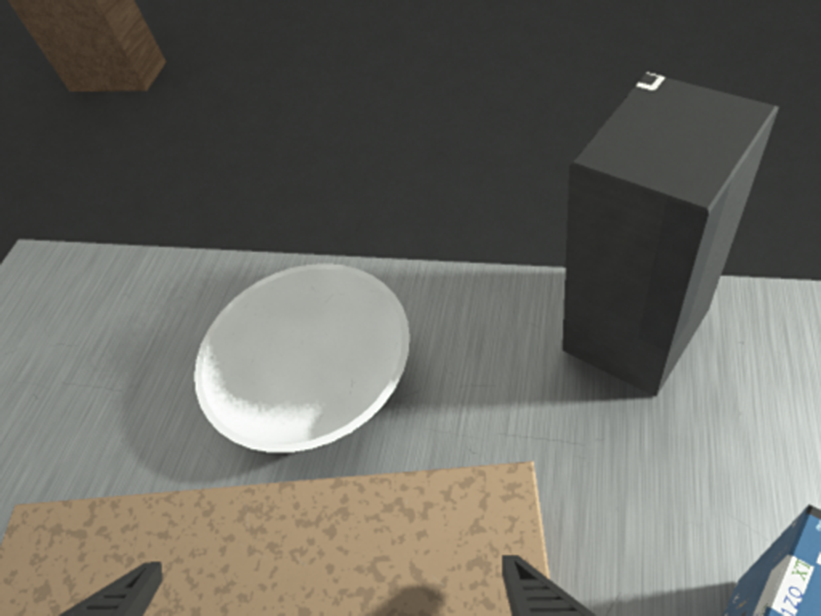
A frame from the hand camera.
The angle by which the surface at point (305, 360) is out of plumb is 90 degrees.
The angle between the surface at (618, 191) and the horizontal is 89 degrees.
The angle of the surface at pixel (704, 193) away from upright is 89 degrees.
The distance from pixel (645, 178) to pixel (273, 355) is 17.0 cm.
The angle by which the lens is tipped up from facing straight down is 37 degrees.
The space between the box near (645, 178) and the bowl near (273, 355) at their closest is 5.9 cm.
